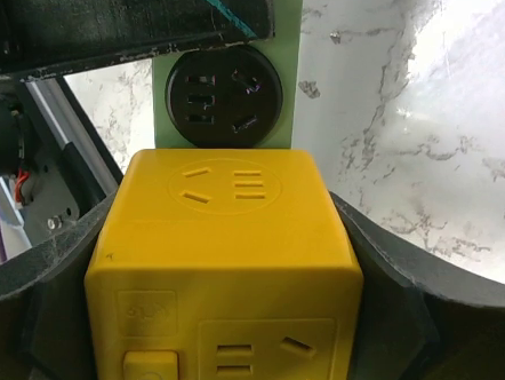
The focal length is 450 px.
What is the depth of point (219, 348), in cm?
9.4
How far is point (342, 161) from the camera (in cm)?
19.0
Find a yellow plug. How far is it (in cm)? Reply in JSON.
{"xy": [225, 280], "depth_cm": 9.0}
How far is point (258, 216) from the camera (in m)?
0.105
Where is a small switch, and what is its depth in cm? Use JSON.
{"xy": [151, 370], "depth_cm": 9.1}
